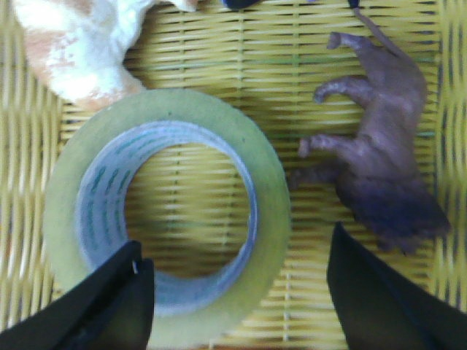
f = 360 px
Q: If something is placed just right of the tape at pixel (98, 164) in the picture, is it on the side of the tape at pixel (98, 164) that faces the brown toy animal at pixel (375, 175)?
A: yes
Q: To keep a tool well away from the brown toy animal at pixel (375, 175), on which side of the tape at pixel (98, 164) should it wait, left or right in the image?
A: left
